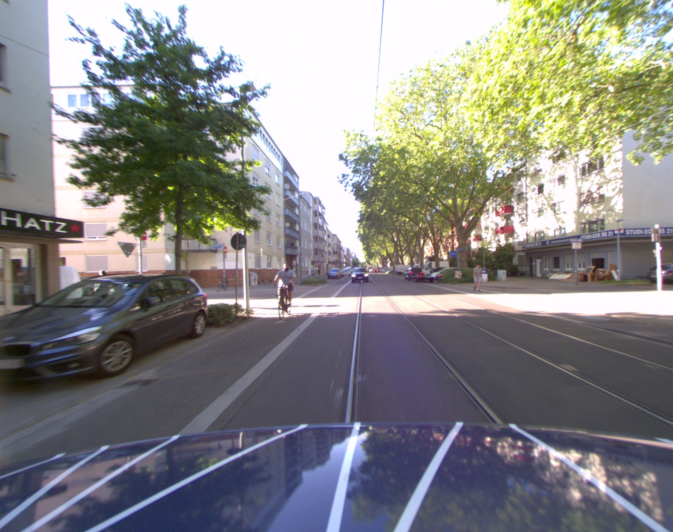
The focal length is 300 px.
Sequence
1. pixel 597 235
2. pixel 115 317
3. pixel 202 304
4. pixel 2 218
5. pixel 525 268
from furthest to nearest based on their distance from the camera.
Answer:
1. pixel 525 268
2. pixel 597 235
3. pixel 2 218
4. pixel 202 304
5. pixel 115 317

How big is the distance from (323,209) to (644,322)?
66.2 m

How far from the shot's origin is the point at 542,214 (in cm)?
3466

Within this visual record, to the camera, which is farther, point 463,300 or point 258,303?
point 258,303

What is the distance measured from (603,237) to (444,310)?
71.3 feet

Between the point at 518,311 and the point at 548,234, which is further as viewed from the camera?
the point at 548,234

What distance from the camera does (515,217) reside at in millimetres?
40640

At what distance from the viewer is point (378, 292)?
20.4m

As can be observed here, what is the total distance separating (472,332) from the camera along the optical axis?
7.40 metres

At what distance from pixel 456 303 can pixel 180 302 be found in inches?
435

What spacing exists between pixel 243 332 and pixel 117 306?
3192 mm

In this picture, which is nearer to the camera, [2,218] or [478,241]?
[2,218]

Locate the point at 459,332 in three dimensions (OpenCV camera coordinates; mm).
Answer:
(3190, 1701, 7516)

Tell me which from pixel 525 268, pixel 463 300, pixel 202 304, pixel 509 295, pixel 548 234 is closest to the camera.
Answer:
pixel 202 304

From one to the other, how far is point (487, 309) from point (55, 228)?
1559 centimetres

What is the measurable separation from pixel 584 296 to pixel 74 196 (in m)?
37.9

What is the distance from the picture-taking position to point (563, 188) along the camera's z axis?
99.6 feet

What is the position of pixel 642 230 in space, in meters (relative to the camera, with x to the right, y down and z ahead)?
(23.47, -2.72, 21.40)

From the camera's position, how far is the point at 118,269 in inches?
1072

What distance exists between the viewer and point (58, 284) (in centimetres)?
1140

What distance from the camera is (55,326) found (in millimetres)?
4800

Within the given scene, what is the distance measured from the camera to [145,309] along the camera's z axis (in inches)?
225

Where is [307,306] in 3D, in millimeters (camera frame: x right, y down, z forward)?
(-1257, 1885, 14150)
